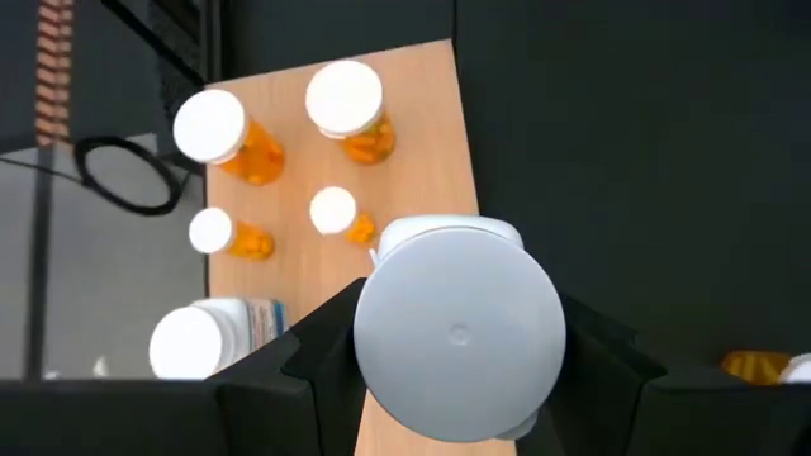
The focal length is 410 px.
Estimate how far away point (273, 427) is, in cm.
5.0
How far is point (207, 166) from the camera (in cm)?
31.1
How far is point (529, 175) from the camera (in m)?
0.325
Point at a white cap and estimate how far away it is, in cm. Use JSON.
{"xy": [345, 89], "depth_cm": 23.5}
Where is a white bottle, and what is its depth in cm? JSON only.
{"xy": [207, 335], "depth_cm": 20.1}
